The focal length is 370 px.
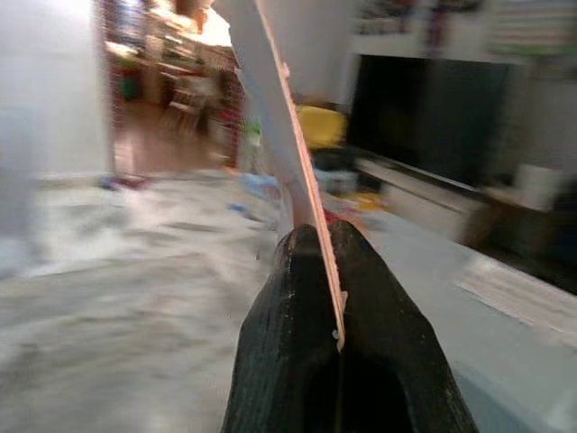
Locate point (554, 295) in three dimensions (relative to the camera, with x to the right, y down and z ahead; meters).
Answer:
(0.661, 0.206, 0.913)

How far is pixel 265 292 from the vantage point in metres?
0.07

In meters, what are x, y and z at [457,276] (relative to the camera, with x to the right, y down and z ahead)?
(0.433, 0.165, 0.943)

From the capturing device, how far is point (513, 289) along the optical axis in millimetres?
919

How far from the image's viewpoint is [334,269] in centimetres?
6.7

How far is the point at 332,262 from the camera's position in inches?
2.70

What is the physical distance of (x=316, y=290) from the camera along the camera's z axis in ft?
0.21

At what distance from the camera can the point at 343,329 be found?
0.06 metres

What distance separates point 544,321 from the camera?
0.81 meters

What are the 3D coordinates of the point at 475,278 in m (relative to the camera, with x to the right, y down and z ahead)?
(0.479, 0.169, 0.942)

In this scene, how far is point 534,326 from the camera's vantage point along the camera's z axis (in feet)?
2.62

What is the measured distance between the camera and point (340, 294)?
65 millimetres
